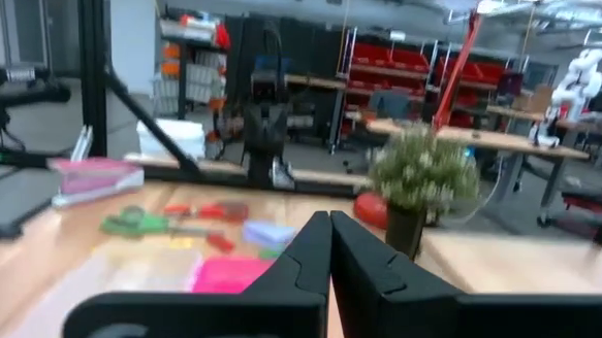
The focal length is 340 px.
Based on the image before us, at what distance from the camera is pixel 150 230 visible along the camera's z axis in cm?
53.2

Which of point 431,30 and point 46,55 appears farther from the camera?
point 431,30

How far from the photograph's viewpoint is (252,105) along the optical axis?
580mm

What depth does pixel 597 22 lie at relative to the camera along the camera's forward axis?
4.583 metres

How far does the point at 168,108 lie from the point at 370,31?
2.994 meters

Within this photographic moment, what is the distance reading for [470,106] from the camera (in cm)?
403.4

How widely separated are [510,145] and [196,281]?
8.847 feet

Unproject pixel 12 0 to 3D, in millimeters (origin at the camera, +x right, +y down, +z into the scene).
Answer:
(-3074, -1800, 3475)

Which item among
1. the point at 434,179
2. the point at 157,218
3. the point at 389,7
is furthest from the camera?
the point at 389,7

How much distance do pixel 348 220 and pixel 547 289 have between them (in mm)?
249

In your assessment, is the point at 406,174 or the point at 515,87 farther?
the point at 515,87

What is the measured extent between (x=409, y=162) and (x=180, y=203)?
42.9cm

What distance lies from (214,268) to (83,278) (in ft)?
0.497

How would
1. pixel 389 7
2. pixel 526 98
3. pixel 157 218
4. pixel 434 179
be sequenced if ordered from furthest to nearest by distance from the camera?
1. pixel 389 7
2. pixel 526 98
3. pixel 157 218
4. pixel 434 179

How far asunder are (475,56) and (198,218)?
5.037 metres

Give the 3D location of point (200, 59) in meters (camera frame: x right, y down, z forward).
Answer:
(-0.845, -0.925, 2.793)

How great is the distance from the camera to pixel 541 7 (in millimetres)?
4685

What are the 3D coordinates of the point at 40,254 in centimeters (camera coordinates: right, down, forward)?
(-35.3, 11.6, 44.3)

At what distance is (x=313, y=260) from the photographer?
0.232ft

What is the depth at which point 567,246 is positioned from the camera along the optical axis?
0.338 meters

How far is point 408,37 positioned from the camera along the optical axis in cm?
448.0

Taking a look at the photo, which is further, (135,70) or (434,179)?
(135,70)

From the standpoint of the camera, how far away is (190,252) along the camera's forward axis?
44.4 cm
